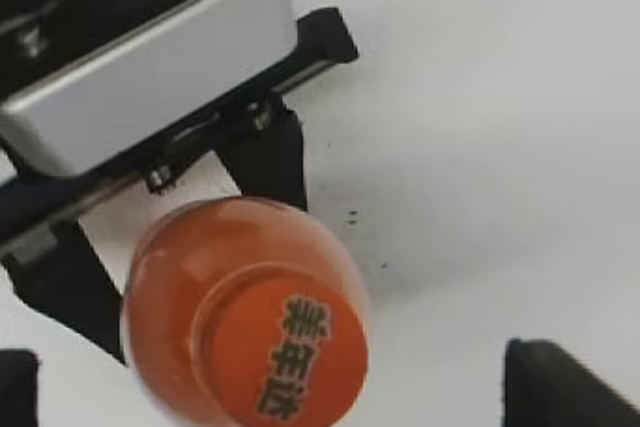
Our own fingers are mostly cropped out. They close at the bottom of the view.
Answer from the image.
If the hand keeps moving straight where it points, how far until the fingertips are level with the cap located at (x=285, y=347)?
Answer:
1.5 inches
